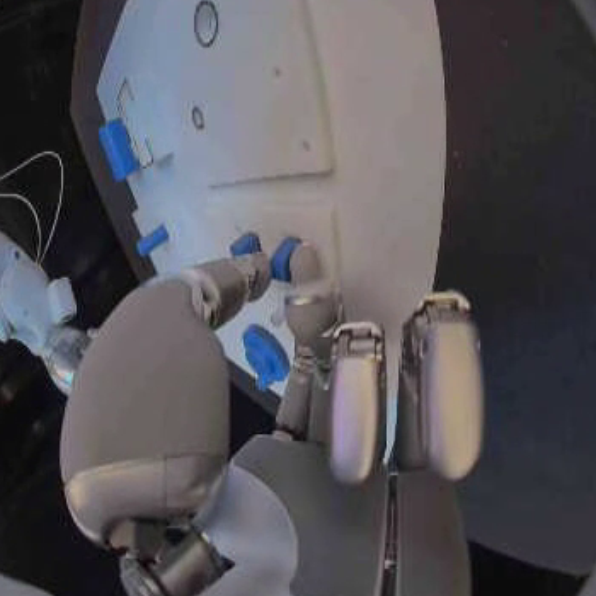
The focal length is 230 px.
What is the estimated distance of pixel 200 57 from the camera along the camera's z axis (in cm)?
10.0

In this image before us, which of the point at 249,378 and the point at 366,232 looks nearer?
the point at 366,232

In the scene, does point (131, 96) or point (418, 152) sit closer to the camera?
point (418, 152)

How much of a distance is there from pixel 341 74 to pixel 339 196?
0.047 meters

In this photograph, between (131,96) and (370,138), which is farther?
(131,96)

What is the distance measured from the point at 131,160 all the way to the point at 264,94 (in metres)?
0.214

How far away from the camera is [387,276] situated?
0.392 feet

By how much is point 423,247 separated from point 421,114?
0.154 feet

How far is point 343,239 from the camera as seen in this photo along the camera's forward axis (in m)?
0.124

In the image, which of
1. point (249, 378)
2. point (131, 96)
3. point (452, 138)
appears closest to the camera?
point (452, 138)

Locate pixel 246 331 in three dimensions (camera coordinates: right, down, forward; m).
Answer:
(-0.055, 0.028, 0.240)

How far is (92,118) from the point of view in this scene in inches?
10.16

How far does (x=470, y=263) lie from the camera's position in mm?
90

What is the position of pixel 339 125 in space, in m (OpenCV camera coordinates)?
(0.020, -0.062, 0.094)

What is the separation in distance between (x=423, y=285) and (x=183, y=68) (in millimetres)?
177

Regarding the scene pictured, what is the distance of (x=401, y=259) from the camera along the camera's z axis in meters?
0.110

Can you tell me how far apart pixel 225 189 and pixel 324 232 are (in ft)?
0.273

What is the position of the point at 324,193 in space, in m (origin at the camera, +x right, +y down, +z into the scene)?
(0.014, -0.044, 0.117)

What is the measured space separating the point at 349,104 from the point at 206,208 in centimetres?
13.8

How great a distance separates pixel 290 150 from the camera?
10.7cm

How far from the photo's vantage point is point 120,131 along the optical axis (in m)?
0.186

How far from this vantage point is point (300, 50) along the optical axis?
78 mm

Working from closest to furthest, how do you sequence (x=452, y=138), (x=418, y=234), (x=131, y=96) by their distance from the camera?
(x=452, y=138) → (x=418, y=234) → (x=131, y=96)
